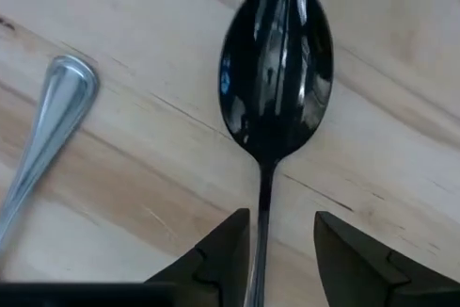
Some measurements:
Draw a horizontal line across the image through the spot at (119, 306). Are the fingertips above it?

yes

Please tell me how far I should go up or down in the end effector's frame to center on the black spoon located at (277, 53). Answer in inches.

2.2 inches up

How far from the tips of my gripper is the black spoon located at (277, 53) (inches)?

roughly 2.4 inches

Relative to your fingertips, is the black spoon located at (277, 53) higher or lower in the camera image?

higher

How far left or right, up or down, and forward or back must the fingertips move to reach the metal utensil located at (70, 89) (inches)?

3.6 inches left, then 1.7 inches up, then 1.6 inches forward

